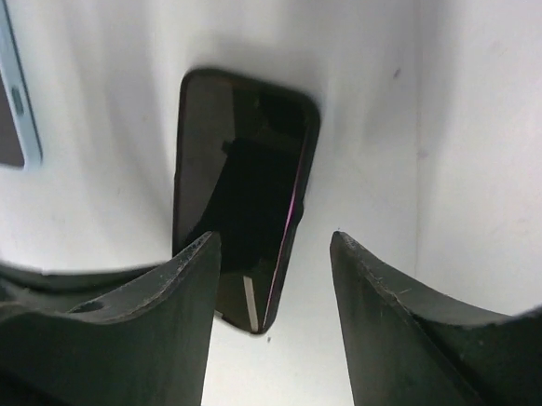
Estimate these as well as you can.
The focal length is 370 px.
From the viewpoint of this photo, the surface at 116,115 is 0.232 m away.
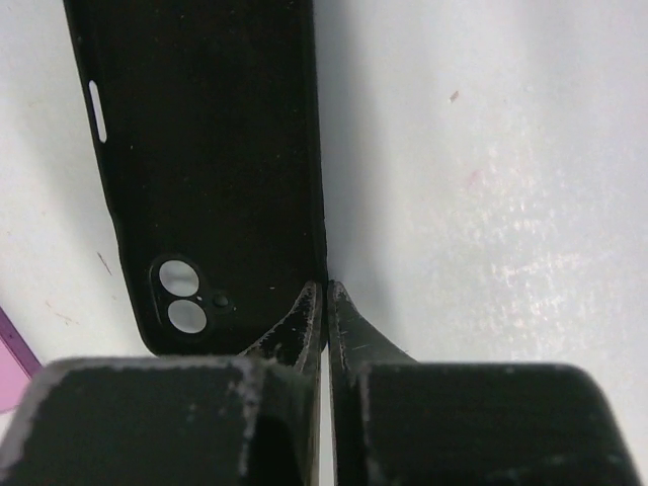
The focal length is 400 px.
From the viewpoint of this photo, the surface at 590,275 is 0.146 m away.
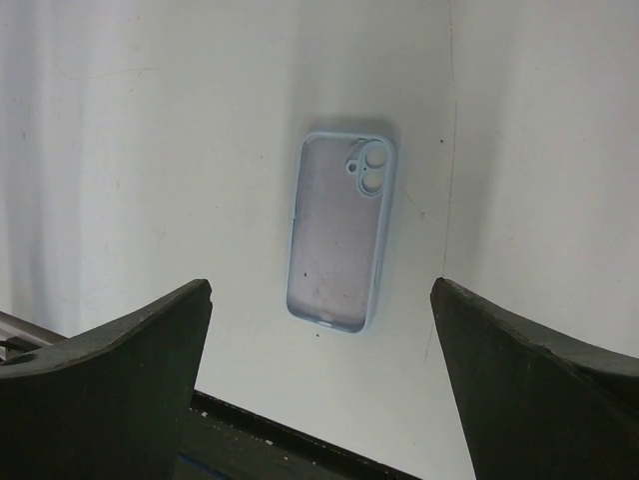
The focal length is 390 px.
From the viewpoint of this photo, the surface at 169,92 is 0.365 m away.
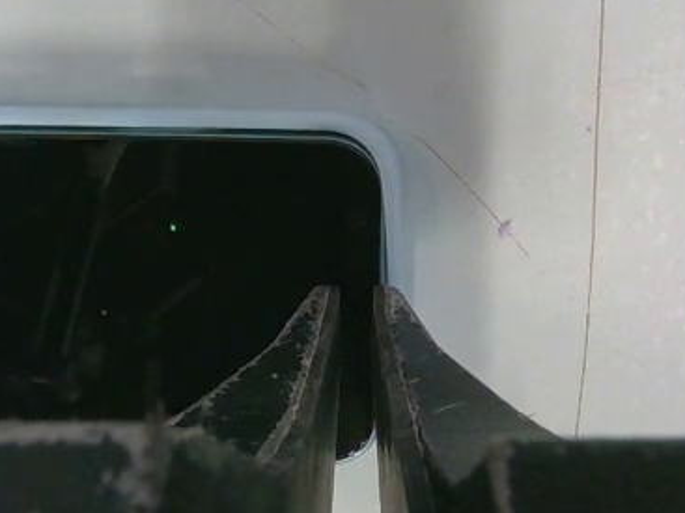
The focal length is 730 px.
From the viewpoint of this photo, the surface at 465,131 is 0.153 m away.
